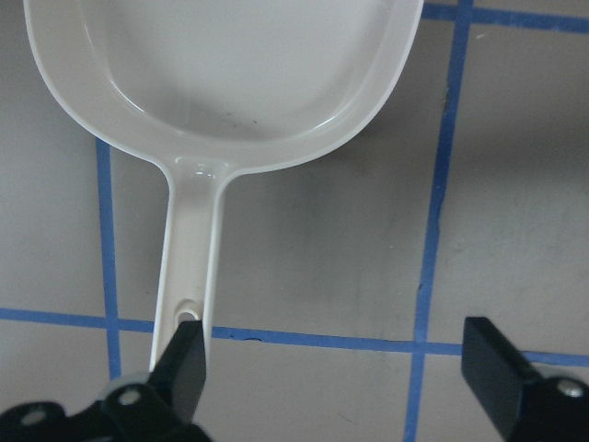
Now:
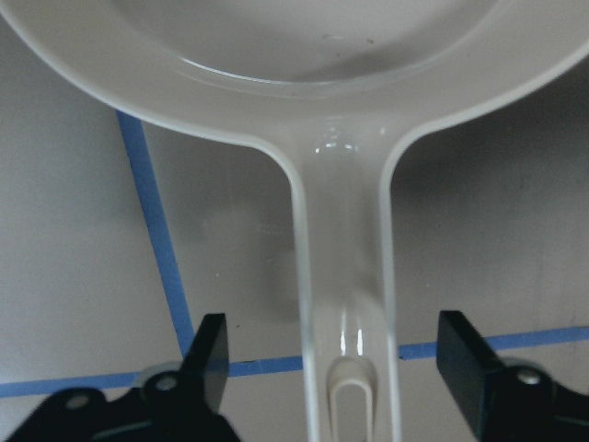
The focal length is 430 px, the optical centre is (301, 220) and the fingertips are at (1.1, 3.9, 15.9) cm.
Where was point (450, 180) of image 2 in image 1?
[301, 217]
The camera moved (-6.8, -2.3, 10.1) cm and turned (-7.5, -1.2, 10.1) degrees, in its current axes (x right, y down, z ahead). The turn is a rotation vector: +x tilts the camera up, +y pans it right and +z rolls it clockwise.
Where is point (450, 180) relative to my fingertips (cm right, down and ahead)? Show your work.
Same point in image 1: (301, 217)
Lens distortion: small
Corrected for the turn = (301, 217) rotated by (7.5, 1.2, -10.1) degrees = (304, 160)
Parallax in x = 304 - 450 = -146 px
Pixels from centre = 304 - 301 = 3 px
Depth = (focal length * move right - pixels from centre * move ahead) / parallax = (430 * (-6.8) - 3 * 10.1) / (-146) = (-2924 - 30.3) / (-146) = -2954.3 / (-146) = 20.2 cm
Right of the camera = (x - centre x) * depth / focal length = (450 - 301) * 20.2 / 430 = 7.0 cm
Down from the camera = (y - centre y) * depth / focal length = (180 - 220) * 20.2 / 430 = -1.9 cm
From the fingertips = (right, down, depth) - fingertips = (7.0, -1.9, 20.2) - (1.1, 3.9, 15.9) = (5.9, -5.8, 4.3) cm
If I closed now, would that point be between the fingertips? no
